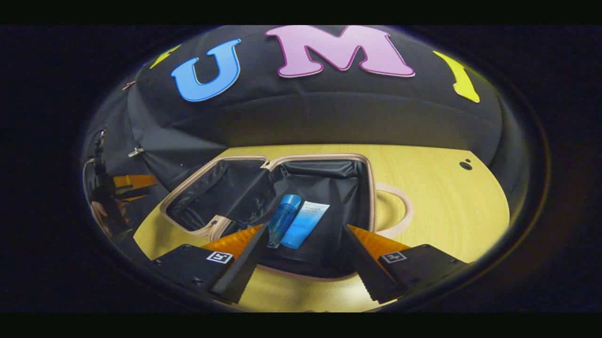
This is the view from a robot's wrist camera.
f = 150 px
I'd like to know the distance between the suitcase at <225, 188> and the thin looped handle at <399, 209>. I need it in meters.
0.394
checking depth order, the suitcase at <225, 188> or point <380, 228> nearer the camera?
point <380, 228>
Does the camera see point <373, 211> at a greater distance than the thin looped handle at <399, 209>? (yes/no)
no
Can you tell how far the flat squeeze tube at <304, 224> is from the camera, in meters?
0.243
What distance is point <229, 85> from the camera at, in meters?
0.348
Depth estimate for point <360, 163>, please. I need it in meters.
0.300
